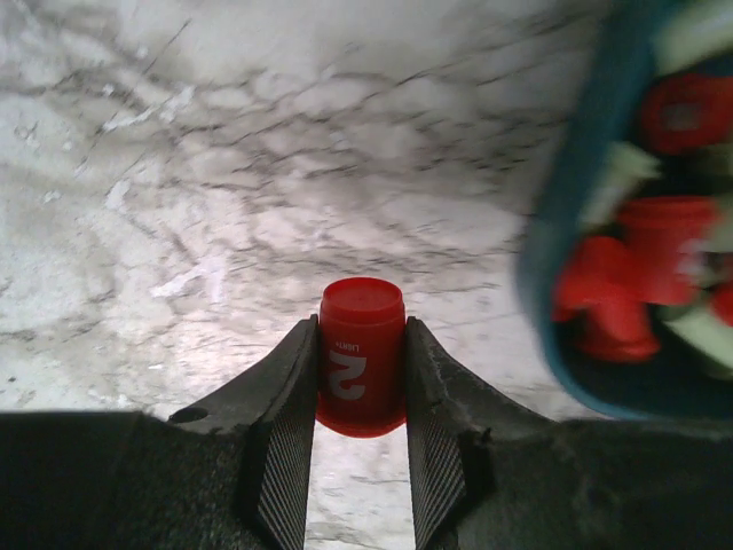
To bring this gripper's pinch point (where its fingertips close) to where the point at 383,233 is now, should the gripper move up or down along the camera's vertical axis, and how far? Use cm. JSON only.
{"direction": "up", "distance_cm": 4.1}

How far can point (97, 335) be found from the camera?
0.784 feet

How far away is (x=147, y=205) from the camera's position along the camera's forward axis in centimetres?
22.3

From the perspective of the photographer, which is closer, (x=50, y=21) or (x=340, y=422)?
(x=340, y=422)

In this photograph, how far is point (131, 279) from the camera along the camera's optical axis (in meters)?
0.232

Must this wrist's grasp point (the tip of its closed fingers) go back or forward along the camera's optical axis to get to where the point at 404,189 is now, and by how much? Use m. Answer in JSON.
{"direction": "forward", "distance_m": 0.077}

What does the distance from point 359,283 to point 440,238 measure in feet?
0.323

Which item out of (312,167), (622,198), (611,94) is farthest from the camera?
(312,167)

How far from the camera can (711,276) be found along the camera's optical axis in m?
0.209

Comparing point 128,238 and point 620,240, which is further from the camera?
point 128,238

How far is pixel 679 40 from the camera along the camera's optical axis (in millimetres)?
187

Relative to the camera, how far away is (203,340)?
24.2cm

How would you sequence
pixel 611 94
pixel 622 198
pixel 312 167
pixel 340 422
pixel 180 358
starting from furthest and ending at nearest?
pixel 180 358
pixel 312 167
pixel 622 198
pixel 611 94
pixel 340 422

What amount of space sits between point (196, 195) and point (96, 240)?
5.7 centimetres

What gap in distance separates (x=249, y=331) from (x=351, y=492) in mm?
116

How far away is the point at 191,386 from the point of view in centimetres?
24.9

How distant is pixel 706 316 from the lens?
21.8 centimetres

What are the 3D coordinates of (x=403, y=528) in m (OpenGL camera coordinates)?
(0.005, -0.033, -0.059)

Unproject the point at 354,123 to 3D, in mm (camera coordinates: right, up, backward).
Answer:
(-7, 74, -217)

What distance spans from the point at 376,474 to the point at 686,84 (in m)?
0.253

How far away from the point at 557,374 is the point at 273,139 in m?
0.166

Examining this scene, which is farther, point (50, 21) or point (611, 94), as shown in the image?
point (50, 21)

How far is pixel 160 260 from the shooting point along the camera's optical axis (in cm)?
23.0

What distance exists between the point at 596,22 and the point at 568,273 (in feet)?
0.394

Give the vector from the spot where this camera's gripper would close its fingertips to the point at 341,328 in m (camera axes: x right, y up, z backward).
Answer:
(-0.002, 0.004, 0.022)

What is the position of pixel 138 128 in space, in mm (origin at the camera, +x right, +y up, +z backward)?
(-110, 71, -213)

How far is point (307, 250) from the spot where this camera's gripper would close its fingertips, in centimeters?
9.3
